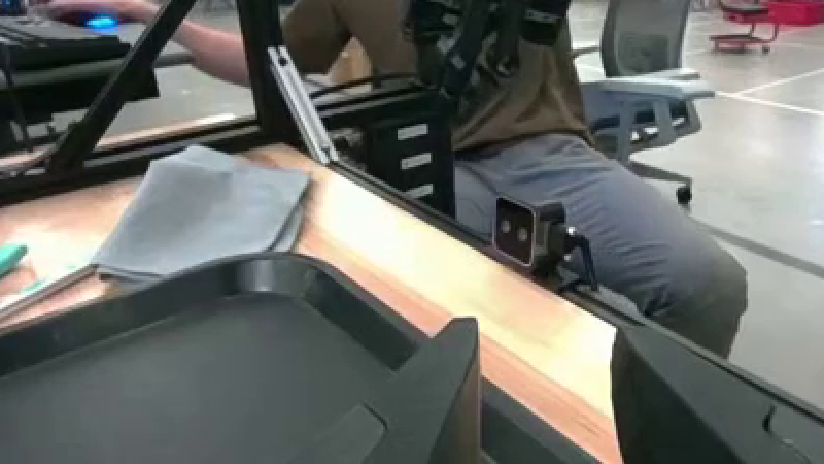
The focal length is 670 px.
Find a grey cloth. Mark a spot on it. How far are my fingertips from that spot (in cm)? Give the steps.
Where the fingertips would meet: pixel (547, 348), depth ≈ 11.0 cm
Grey cloth: pixel (217, 205), depth ≈ 53.9 cm
Ahead = object depth - fingertip depth = 53.9 - 11.0 = 42.9 cm
Right of the fingertips ≈ -22.8 cm
Down from the fingertips ≈ -4.0 cm
Distance = sqrt(ahead^2 + right^2 + down^2) = sqrt(42.9^2 + (-22.8)^2 + (-4.0)^2) = 48.7 cm
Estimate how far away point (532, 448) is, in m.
0.305
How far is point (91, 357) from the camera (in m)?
0.401
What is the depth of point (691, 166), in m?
2.710
